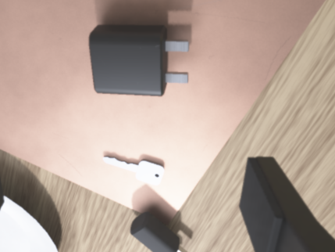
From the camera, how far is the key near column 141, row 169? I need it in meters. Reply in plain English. The camera is separated from the key near column 141, row 169 by 0.292 m.
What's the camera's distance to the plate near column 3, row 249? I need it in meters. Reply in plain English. The range from the camera to the plate near column 3, row 249 is 0.377 m.
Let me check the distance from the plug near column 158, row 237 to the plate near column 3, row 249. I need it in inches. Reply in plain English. A straight line from the plug near column 158, row 237 to the plate near column 3, row 249 would be 7.2 in long.
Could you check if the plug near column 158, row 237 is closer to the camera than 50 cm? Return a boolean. True
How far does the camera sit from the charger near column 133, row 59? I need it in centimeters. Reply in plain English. Along the camera's viewing axis, the charger near column 133, row 59 is 21.6 cm out.
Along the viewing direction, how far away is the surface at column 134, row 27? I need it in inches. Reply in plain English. Along the camera's viewing axis, the surface at column 134, row 27 is 8.7 in out.
